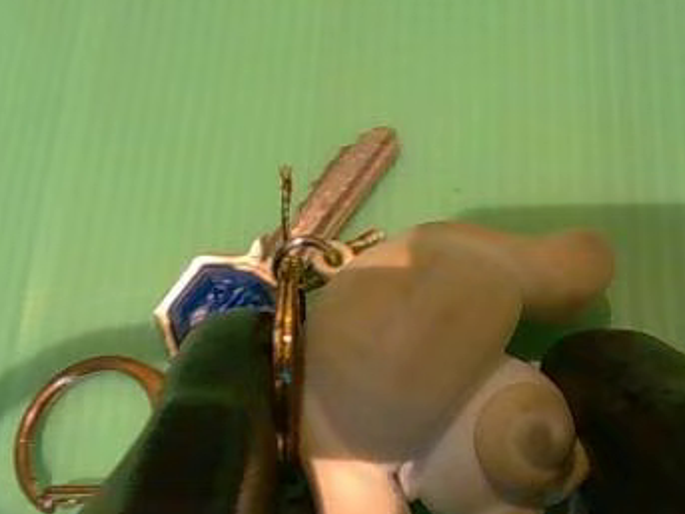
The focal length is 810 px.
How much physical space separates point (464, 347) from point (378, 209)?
41 millimetres

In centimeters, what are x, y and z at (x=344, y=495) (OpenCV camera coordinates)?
(0.0, 2.6, 8.5)

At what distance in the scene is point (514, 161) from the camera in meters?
0.12

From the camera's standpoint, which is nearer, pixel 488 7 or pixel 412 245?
pixel 412 245

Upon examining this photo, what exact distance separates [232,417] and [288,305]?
0.061 feet

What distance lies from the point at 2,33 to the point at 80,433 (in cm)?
7.8

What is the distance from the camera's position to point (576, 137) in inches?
4.77

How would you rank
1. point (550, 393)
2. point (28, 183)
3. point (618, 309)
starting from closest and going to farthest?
point (550, 393), point (618, 309), point (28, 183)

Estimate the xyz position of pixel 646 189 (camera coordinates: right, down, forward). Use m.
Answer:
(0.044, -0.010, 0.116)

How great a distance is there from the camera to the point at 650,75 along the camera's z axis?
12.3 cm

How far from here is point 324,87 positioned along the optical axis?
0.434 feet

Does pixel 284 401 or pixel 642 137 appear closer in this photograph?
pixel 284 401

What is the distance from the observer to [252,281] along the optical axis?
0.11 metres

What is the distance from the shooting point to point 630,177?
4.62 inches

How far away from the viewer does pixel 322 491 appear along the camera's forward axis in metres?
0.09

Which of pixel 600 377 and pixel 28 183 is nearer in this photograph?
pixel 600 377

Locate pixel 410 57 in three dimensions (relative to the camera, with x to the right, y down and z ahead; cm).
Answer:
(1.1, -3.2, 13.1)

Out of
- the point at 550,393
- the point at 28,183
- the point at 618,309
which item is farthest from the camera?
the point at 28,183

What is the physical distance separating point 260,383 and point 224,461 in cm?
1.5

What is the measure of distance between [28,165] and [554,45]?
8.8 cm

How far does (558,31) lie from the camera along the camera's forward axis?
128 mm

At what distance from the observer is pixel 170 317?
0.11 metres

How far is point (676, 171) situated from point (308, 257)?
0.06m
